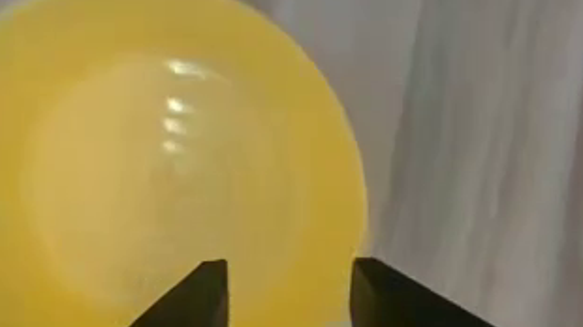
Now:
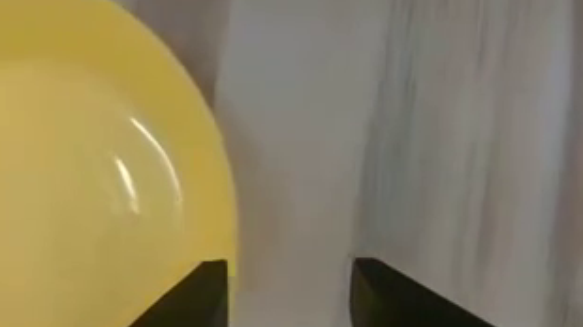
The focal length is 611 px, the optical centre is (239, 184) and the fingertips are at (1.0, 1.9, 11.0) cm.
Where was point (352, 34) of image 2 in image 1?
[393, 11]
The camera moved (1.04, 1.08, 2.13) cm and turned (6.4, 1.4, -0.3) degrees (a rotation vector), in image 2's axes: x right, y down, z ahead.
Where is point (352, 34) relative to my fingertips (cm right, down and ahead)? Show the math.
Match in image 1: (393, 11)
Lens distortion: small
Corrected for the turn = (393, 11) rotated by (-6.4, -1.4, 0.3) degrees = (374, 84)
Disparity in y = 84 - 34 = 50 px
Pixels from centre = 84 - 184 = -100 px
Depth = (focal length × move down - pixels from centre × move ahead) / disparity = (611 × 1.08 - (-100) × 2.13) / 50 = (659.88 - (-213)) / 50 = 872.88 / 50 = 17.5 cm
Right of the camera = (x - centre x) × depth / focal length = (352 - 239) × 17.5 / 611 = 3.2 cm
Down from the camera = (y - centre y) × depth / focal length = (34 - 184) × 17.5 / 611 = -4.3 cm
Offset = (right, down, depth) - fingertips = (3.2, -4.3, 17.5) - (1.0, 1.9, 11.0) = (2.2, -6.2, 6.5) cm
Would closing now pinch that exact spot? no
